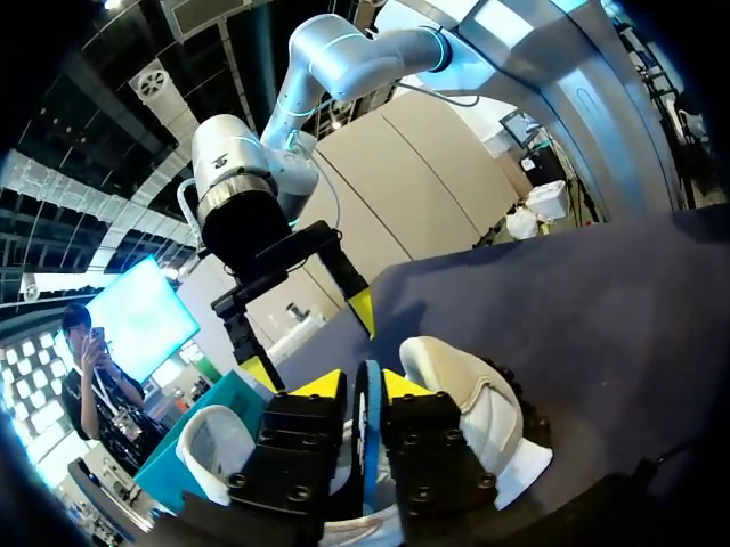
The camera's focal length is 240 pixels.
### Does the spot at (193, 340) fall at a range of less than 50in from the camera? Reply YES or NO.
NO

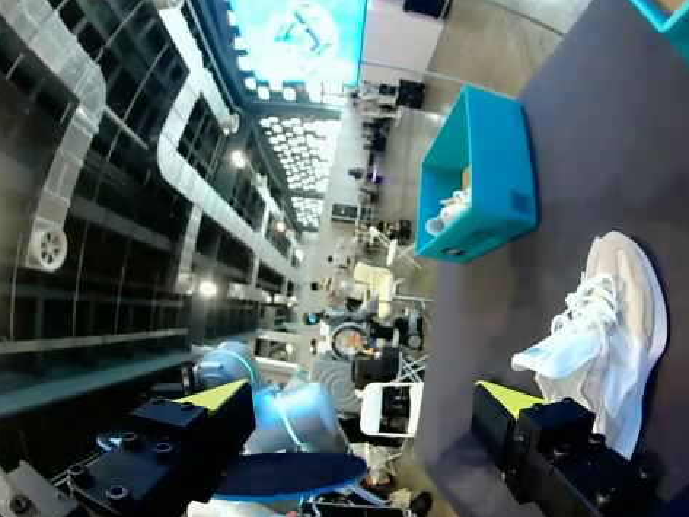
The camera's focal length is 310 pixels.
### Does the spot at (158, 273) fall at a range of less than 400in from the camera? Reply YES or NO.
YES

